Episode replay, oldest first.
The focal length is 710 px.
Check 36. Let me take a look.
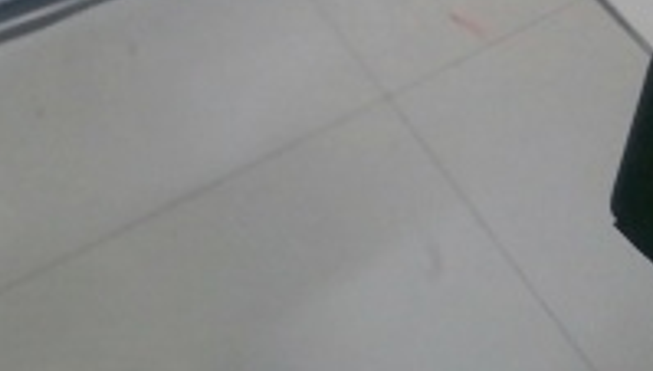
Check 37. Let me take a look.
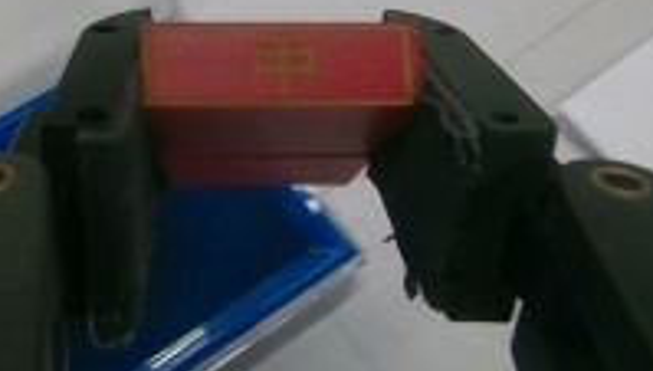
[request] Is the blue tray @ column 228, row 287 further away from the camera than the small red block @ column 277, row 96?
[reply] Yes
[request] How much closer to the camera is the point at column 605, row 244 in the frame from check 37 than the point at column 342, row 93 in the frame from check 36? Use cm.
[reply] 14.2cm
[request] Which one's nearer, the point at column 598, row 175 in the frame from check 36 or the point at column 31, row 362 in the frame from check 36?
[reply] The point at column 31, row 362 in the frame from check 36
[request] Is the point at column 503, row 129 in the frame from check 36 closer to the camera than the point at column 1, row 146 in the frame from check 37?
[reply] No
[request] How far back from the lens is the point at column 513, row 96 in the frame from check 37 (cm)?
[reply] ~9.0cm
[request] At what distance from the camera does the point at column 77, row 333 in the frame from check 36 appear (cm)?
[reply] ~16.7cm
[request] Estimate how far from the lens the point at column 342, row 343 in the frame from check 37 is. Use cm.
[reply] ~18.6cm
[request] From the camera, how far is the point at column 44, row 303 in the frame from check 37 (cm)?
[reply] ~5.9cm
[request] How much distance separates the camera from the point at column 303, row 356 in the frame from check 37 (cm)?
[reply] ~18.3cm
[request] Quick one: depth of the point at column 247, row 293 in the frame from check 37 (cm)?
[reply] ~17.1cm
